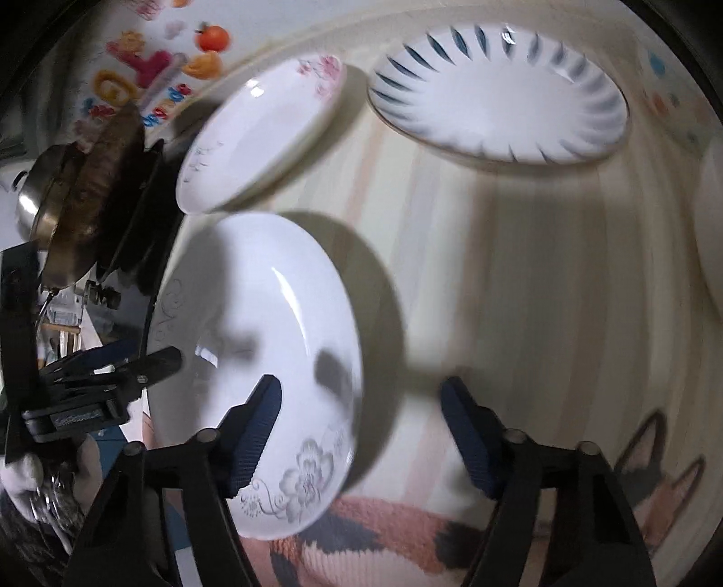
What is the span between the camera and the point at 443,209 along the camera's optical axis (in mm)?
125

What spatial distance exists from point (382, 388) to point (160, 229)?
322 mm

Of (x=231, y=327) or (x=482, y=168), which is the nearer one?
(x=482, y=168)

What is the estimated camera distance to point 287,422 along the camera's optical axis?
139 mm

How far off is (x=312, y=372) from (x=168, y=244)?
9.46 inches

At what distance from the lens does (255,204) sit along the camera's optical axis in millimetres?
188

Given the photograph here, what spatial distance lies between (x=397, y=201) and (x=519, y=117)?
0.091 meters

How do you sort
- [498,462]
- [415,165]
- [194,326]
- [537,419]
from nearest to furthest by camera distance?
[498,462] < [537,419] < [415,165] < [194,326]

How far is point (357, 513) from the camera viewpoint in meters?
0.112

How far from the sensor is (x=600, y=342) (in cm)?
8.4

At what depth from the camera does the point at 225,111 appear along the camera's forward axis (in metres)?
0.247

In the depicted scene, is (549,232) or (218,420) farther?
(218,420)

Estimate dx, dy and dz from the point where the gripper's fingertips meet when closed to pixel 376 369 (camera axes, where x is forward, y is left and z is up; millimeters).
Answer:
(-5, -5, 9)

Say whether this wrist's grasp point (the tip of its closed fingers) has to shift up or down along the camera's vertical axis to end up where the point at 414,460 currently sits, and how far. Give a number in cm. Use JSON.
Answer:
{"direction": "down", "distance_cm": 2.9}

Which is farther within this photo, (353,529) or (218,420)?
(218,420)

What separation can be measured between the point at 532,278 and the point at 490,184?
0.050m

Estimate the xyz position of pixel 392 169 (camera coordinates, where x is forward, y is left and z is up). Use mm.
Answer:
(142, -16, 76)

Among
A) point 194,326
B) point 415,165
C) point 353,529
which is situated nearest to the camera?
point 353,529

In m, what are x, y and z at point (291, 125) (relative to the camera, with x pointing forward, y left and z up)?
(0.196, 0.060, 0.152)

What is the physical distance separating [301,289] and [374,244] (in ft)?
0.148

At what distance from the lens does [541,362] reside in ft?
0.312

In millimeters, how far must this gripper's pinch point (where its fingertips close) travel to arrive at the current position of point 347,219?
87

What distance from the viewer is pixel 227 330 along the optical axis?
0.569ft

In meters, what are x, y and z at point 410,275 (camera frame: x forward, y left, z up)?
(0.126, -0.021, 0.015)

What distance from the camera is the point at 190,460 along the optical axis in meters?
0.060

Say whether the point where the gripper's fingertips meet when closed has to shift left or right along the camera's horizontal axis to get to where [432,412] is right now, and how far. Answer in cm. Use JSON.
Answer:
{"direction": "right", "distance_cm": 2.8}

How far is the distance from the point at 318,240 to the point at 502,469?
0.138m
